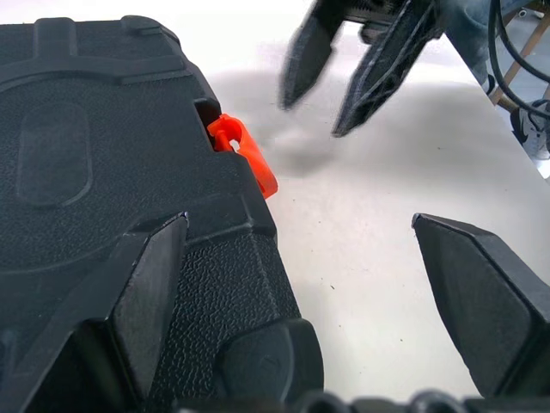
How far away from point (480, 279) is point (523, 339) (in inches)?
0.57

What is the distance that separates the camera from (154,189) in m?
0.114

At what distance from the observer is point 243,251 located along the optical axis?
0.103 m

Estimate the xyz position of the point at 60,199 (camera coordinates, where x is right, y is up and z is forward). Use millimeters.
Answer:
(-69, 3, 109)

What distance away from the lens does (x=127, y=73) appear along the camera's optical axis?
0.505 feet

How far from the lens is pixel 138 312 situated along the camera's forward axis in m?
0.069

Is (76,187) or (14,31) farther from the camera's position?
(14,31)

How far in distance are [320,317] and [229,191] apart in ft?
0.241

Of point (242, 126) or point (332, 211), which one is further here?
point (332, 211)

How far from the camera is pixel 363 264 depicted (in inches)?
6.67

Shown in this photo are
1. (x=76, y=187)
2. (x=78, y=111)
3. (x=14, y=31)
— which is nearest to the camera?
(x=76, y=187)

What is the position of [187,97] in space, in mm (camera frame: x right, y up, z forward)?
(-38, 48, 148)

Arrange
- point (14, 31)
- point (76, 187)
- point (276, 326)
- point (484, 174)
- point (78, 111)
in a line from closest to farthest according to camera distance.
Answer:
point (276, 326), point (76, 187), point (78, 111), point (14, 31), point (484, 174)

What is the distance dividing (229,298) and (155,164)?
57 mm

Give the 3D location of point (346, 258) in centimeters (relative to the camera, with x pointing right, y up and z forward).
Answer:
(3.6, -2.5, 17.1)

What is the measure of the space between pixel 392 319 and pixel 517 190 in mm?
132

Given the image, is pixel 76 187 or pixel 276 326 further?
pixel 76 187

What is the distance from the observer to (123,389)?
2.63 inches

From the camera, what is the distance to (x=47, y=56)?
15.5 cm

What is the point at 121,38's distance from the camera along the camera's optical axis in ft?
0.563

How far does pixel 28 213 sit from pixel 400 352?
148 millimetres

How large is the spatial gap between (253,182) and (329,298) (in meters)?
0.070

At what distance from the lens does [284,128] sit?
226 mm
